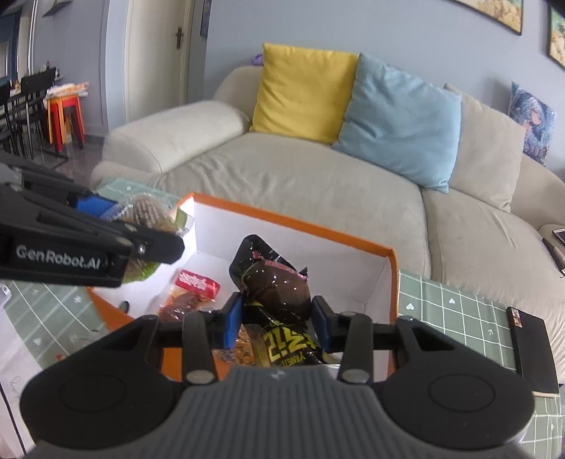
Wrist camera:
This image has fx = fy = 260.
point (350, 332) vs point (209, 39) closest:
point (350, 332)
real distance point (357, 191) to point (420, 72):
33 inches
camera-to-point (81, 71) distance:
59 inches
point (110, 177) distance from viewpoint:
26 inches
depth to point (169, 103):
93 inches
sensor-to-point (357, 191) distance:
26 inches
3D distance between point (110, 177) and point (209, 39):
44 inches
